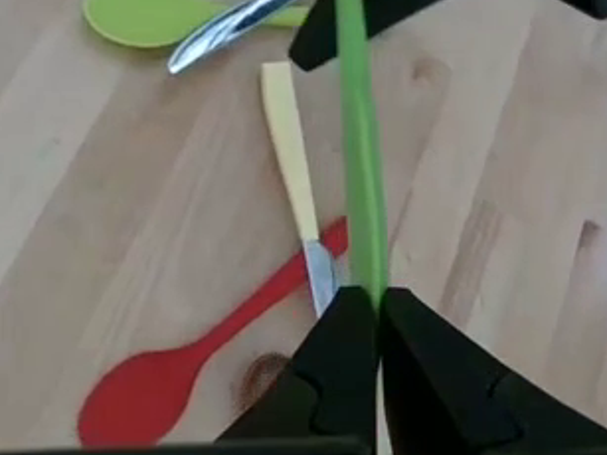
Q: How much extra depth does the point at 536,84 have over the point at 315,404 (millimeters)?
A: about 410mm
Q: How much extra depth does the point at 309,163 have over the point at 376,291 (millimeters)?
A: about 289mm
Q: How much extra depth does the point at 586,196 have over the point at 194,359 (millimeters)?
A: about 129mm
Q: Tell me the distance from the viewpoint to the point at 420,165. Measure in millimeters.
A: about 424mm
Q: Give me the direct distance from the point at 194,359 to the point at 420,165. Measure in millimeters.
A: about 192mm
